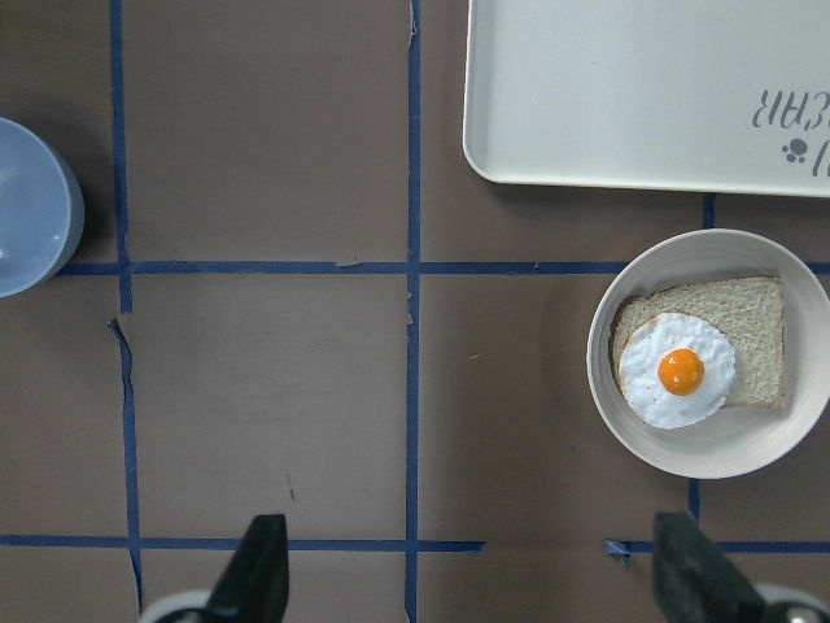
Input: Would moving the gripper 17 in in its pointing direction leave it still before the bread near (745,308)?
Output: no
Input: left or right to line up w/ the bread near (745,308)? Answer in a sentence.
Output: To line up with the bread near (745,308), the gripper must shift right.
